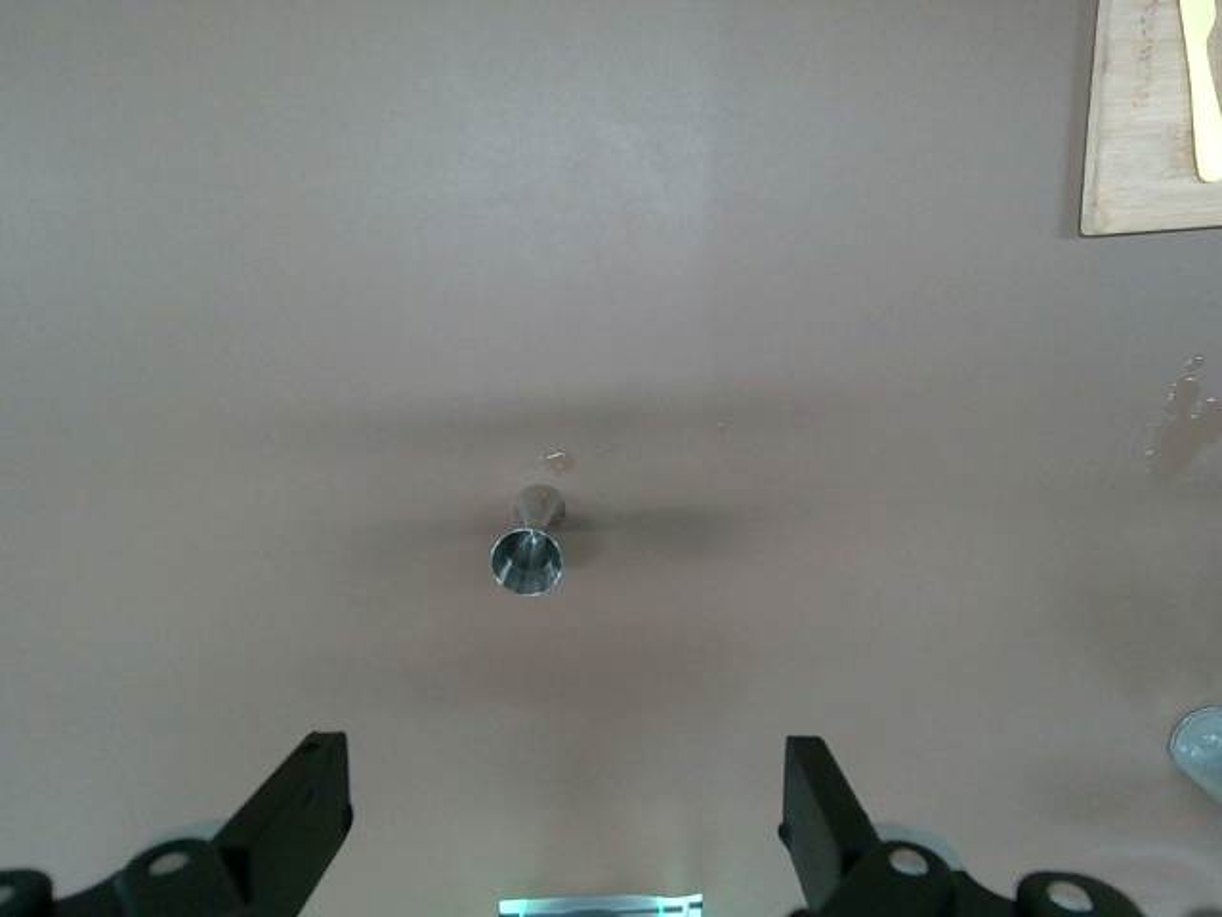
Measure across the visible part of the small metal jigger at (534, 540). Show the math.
Physical size ≈ 3.9 cm
Endpoints: (499, 539), (555, 541)
Size in pixels = √((555 − 499)² + (541 − 539)²) = 56 px
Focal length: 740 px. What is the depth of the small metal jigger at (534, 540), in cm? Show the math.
Depth = focal length × physical size / size in pixels = 740 × 3.9 / 56 = 51.5 cm
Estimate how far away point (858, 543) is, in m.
0.618
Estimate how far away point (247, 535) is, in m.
0.600
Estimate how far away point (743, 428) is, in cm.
58.7
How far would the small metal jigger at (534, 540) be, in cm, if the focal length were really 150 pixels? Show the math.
Depth = focal length × physical size / size in pixels = 150 × 3.9 / 56 = 10.4 cm
